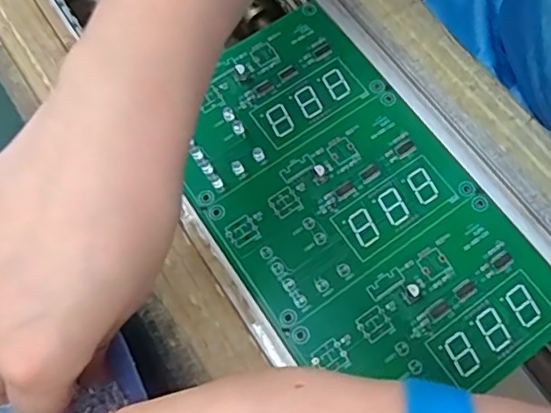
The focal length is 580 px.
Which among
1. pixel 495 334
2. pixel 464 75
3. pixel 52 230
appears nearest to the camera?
pixel 52 230

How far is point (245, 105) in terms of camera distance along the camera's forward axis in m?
0.328

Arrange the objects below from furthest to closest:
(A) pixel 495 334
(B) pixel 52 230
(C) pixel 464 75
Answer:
1. (C) pixel 464 75
2. (A) pixel 495 334
3. (B) pixel 52 230

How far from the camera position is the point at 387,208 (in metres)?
0.298

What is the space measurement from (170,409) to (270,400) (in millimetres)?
31

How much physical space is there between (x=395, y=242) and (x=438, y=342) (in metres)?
0.053

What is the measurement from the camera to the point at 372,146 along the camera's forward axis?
1.022 feet

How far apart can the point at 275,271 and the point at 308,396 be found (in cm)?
12.2

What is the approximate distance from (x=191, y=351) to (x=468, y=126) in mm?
179

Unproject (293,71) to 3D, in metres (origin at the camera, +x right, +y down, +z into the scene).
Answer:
(0.010, -0.078, 0.333)

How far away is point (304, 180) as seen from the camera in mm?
309

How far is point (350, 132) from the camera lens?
0.316 metres

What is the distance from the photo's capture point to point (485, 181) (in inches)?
11.46

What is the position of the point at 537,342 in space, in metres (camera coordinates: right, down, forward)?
(0.124, 0.064, 0.267)

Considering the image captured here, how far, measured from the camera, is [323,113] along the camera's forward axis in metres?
0.322

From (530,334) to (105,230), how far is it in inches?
7.79

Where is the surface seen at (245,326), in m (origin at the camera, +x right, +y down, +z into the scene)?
(-0.013, 0.056, 0.278)

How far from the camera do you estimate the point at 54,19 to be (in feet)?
1.167

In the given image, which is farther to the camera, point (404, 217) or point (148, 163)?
point (404, 217)

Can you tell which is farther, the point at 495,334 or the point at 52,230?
the point at 495,334

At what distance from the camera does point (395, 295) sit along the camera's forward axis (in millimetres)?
282

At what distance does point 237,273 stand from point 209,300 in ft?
0.069

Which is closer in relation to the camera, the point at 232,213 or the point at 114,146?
the point at 114,146
